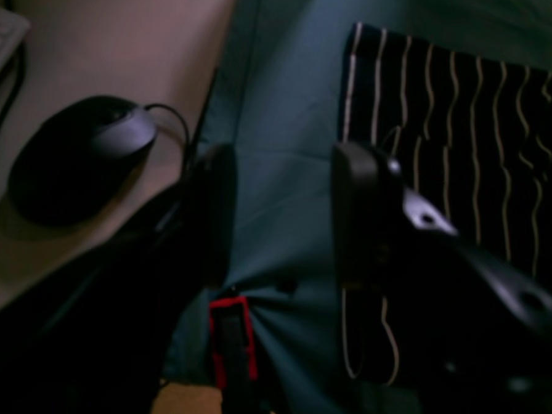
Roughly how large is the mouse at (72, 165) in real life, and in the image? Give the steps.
Physical span ≈ 10.3 cm
Edge pixels: (28, 218), (128, 100)
Span in pixels = √((128 − 28)² + (218 − 100)²) = 155 px
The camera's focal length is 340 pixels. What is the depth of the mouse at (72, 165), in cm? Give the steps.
Depth = focal length × physical span / span in pixels = 340 × 10.3 / 155 = 22.6 cm
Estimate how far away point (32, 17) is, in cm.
27.4
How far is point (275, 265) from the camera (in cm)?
24.9
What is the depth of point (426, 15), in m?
0.365
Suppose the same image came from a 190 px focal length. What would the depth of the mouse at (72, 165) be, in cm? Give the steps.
Depth = focal length × physical span / span in pixels = 190 × 10.3 / 155 = 12.6 cm
